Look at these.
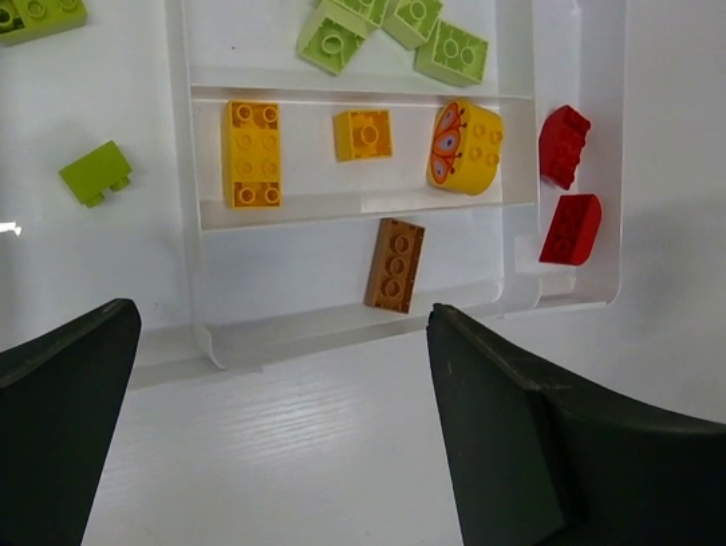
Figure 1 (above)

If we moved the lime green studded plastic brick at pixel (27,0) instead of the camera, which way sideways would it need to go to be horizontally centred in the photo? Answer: Right.
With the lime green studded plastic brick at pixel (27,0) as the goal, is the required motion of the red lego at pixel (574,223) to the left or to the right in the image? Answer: Left.
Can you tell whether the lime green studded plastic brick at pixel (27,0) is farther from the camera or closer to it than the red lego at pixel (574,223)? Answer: Closer.
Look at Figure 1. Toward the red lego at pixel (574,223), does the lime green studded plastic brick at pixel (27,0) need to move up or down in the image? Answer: Down.
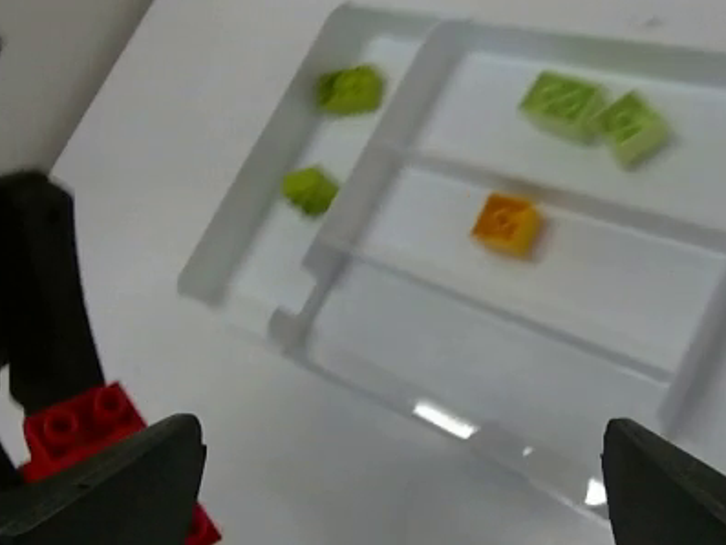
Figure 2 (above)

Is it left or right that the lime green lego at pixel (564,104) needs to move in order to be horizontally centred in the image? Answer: Left.
